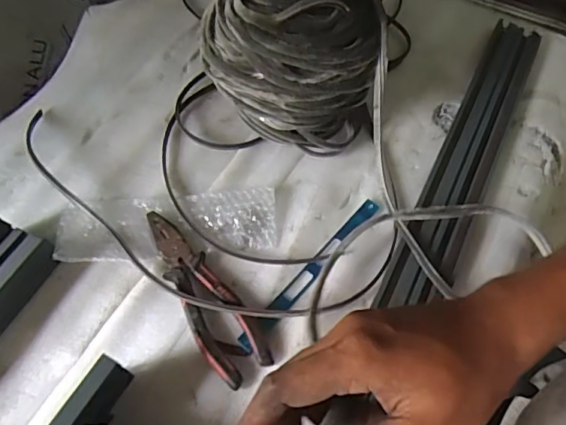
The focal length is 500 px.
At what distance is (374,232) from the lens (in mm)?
547

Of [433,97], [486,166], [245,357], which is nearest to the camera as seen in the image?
[245,357]

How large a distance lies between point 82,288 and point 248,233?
175 mm

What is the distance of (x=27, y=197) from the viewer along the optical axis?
0.613 m

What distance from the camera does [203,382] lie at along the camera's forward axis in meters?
0.494

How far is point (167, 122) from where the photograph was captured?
641 millimetres

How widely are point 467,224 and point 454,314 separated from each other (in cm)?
25.1

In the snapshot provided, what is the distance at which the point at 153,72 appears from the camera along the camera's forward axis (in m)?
0.701

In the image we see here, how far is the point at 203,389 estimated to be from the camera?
491 mm

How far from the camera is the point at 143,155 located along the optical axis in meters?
0.621

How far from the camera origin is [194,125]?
64.1 centimetres

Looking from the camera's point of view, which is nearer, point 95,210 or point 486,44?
point 95,210

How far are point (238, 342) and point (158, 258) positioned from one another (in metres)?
0.125

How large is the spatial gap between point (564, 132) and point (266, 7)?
416mm

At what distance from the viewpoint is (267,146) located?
61.6cm

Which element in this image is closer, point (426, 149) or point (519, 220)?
point (519, 220)

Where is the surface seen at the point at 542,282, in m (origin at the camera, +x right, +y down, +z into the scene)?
(0.164, 0.045, 0.305)

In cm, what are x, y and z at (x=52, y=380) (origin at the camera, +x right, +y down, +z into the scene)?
(-21.2, 15.5, 50.7)

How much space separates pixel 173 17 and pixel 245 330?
497 millimetres

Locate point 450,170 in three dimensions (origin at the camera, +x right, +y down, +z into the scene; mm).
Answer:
(194, -48, 563)

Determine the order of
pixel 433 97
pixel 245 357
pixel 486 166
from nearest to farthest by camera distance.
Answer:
1. pixel 245 357
2. pixel 486 166
3. pixel 433 97

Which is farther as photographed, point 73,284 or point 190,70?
point 190,70

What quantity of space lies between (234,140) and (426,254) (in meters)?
0.272
